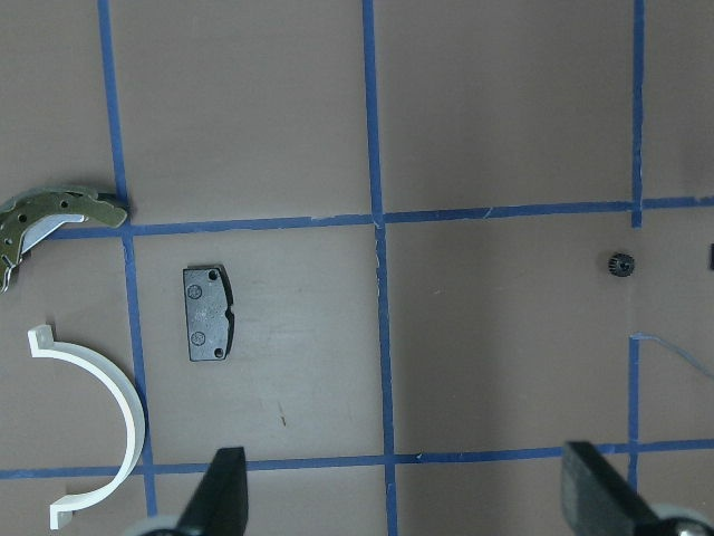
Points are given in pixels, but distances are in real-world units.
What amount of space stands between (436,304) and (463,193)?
4.23 inches

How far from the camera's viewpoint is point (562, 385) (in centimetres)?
50.5

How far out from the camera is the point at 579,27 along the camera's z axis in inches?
18.39

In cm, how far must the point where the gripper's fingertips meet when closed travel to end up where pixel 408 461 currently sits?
38.0

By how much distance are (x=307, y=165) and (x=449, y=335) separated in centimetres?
21.1

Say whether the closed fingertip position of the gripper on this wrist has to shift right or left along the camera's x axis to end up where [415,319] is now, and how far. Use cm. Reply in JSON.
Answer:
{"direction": "right", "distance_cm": 4.1}

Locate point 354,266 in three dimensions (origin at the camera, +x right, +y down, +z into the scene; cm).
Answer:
(-0.6, -0.4, 49.3)

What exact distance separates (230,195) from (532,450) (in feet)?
1.262

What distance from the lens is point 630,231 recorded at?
1.600 feet

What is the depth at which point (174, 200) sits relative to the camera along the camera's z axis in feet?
1.599

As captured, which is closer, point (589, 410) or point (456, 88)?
point (456, 88)

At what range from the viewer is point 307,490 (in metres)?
0.519

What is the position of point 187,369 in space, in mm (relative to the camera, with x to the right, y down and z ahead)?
(-168, 97, 506)

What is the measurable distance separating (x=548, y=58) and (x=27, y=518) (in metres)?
0.680

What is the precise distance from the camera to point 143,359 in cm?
50.5

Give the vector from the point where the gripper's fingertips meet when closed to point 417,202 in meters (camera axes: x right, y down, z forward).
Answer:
(0.042, -0.121, 0.326)

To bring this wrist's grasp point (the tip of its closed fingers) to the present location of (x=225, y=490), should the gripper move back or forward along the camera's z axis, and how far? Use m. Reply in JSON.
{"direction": "back", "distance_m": 0.037}

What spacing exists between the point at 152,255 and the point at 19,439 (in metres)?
0.233

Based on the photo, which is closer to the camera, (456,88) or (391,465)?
(456,88)

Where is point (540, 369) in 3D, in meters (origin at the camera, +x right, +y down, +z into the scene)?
(0.175, 0.096, 0.503)

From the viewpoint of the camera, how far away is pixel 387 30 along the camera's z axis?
0.469m

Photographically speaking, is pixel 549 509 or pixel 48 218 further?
pixel 549 509

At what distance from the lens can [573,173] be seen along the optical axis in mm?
482

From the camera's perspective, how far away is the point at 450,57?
47.1 centimetres

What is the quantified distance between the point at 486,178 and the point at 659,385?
265mm
